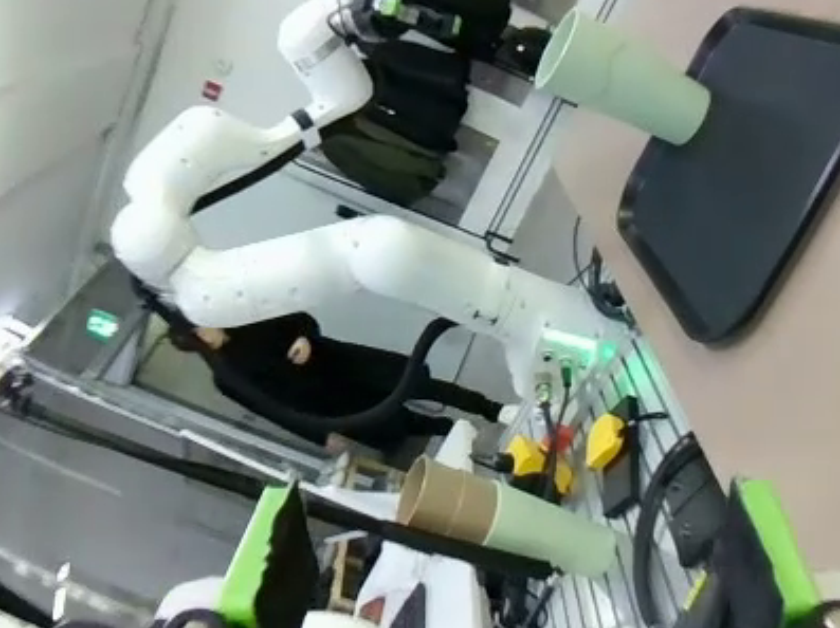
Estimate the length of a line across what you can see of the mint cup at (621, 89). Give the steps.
Physical span ≈ 7.6 cm
Endpoints: (609, 115), (644, 45)
Apparent span = √((644 - 609)² + (115 - 45)²) = 78 px
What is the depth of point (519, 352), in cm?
109.3
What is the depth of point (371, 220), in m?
1.01
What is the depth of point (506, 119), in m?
4.46
